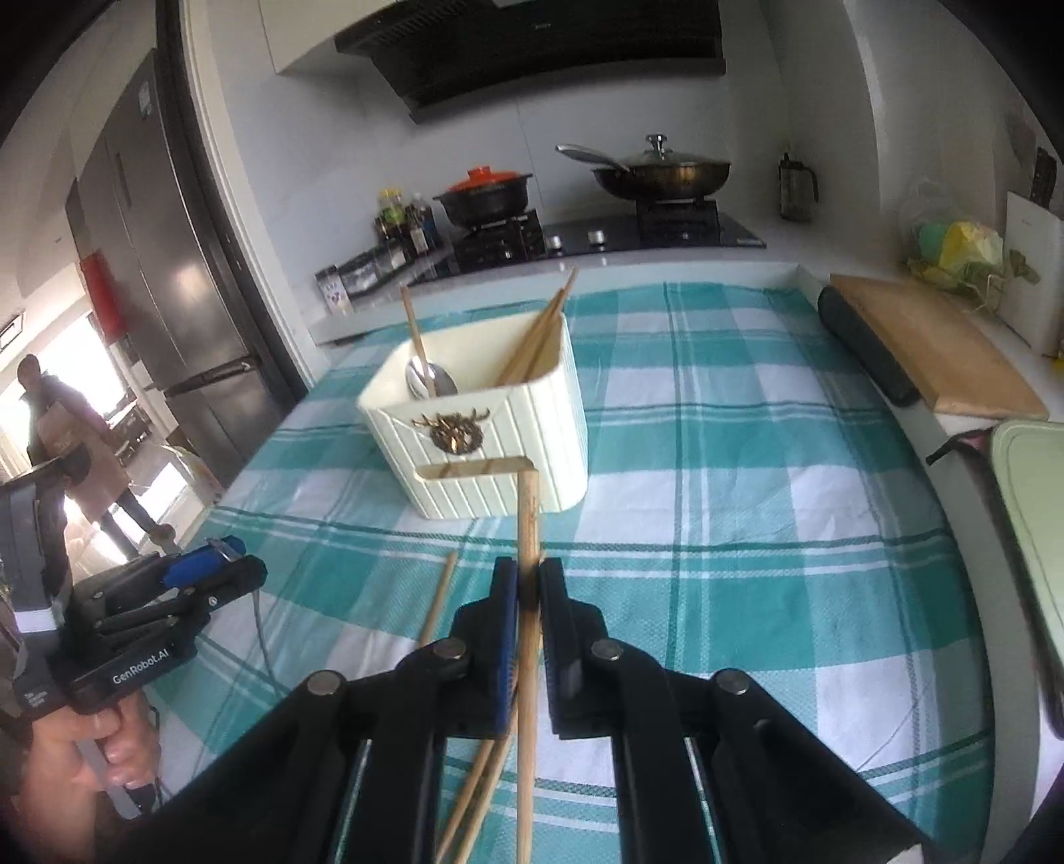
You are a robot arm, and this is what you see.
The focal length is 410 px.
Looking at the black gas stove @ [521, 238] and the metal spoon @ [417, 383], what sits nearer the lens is the metal spoon.
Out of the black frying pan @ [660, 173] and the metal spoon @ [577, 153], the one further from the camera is the black frying pan.
